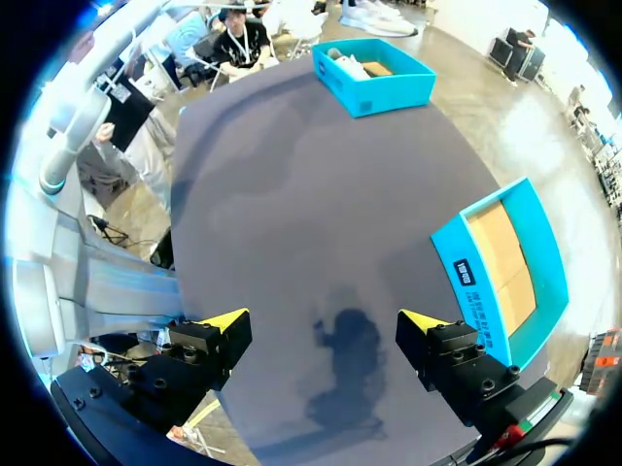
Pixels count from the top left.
Of point 321,296 and point 302,166, which one is farther from the camera?
=> Point 302,166.
Quick one: depth of point 466,204? Give it in m.
=> 0.442 m.
Point 321,296 to point 423,224, how far? Give it in m.
=> 0.283 m.
depth from camera for point 423,224
Give it in m.
=> 0.438 m.
